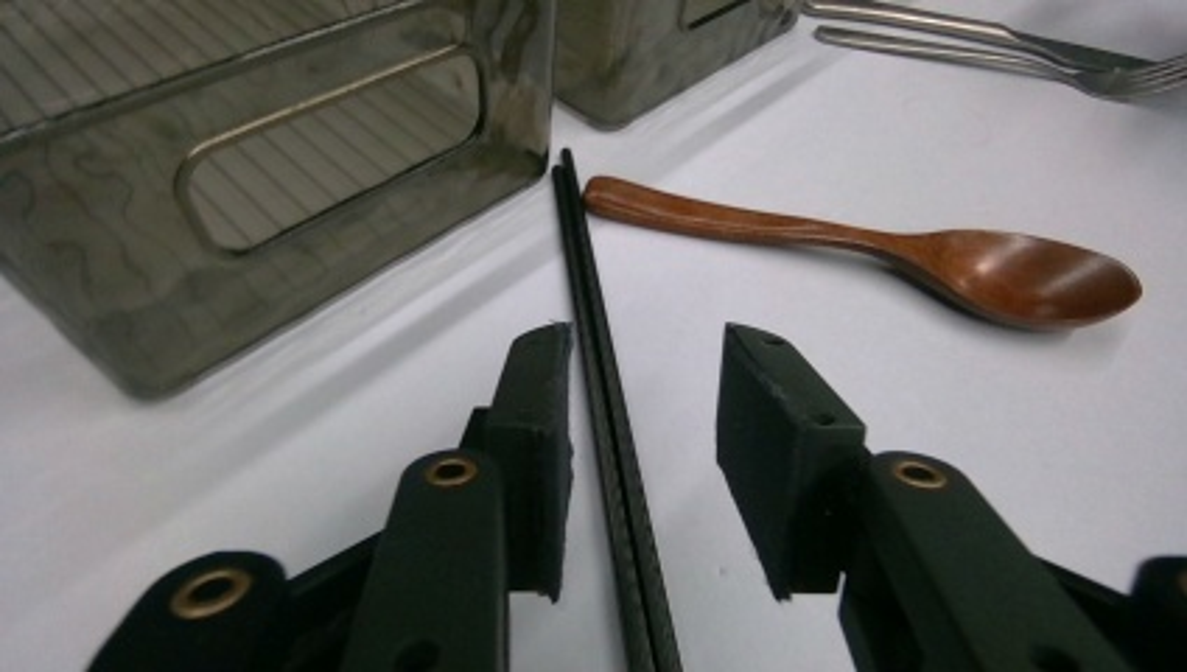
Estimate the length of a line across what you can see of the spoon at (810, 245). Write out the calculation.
Actual size ~ 18.2 cm
Edge pixels: (588, 208), (1135, 300)
Size in pixels = sqrt((1135 - 588)**2 + (300 - 208)**2) = 555 px
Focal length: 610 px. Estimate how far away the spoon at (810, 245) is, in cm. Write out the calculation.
Depth = focal length * actual size / size in pixels = 610 * 18.2 / 555 = 20.0 cm
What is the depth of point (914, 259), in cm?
20.5
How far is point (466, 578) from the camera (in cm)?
5.6
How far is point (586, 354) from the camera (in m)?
0.182
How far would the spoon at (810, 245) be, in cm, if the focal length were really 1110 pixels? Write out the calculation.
Depth = focal length * actual size / size in pixels = 1110 * 18.2 / 555 = 36.4 cm
